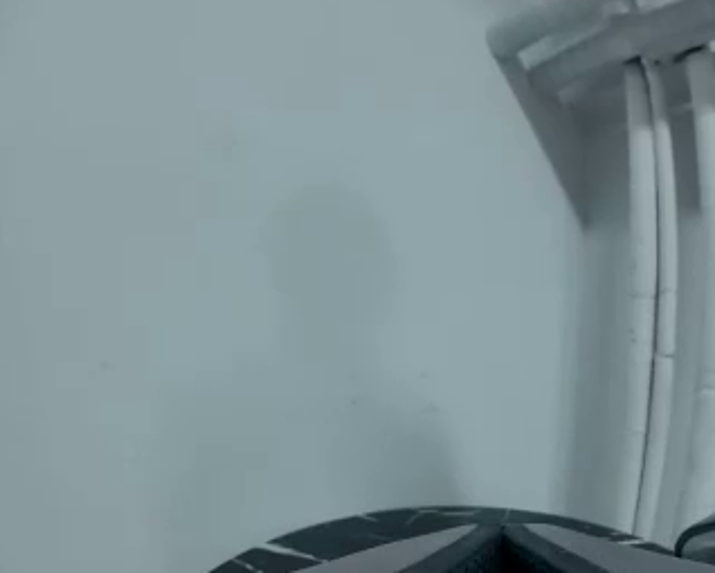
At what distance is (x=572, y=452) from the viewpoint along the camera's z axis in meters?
0.84

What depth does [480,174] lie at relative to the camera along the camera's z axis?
840 millimetres

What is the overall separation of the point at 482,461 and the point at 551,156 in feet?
3.18

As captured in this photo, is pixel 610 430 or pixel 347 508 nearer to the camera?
pixel 347 508

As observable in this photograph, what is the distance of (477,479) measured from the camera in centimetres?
70.4

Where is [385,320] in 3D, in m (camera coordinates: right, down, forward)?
(0.054, 0.067, 0.693)

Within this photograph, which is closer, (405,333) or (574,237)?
(405,333)

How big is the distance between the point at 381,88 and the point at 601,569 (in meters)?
0.88

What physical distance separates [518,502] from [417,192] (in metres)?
0.86

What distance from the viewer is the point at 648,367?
561 millimetres

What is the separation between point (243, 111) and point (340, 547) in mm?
774

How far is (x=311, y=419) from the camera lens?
0.61 m

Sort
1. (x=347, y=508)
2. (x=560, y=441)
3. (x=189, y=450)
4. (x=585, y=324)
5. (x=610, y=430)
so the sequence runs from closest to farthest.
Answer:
(x=189, y=450) → (x=347, y=508) → (x=610, y=430) → (x=560, y=441) → (x=585, y=324)

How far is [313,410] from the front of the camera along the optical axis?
2.007ft

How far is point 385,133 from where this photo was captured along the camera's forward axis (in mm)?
753

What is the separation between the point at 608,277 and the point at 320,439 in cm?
96.1

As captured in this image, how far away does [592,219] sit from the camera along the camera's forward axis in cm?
98.5

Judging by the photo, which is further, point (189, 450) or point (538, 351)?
point (538, 351)

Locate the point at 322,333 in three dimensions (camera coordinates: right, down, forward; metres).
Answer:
(-0.065, 0.085, 0.644)

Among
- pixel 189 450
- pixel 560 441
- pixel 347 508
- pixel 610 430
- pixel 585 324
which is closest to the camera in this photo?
pixel 189 450

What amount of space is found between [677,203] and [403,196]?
2.202 feet

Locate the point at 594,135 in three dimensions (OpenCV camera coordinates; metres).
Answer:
(0.811, -0.612, 1.039)

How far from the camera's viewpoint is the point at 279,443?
57.7 centimetres
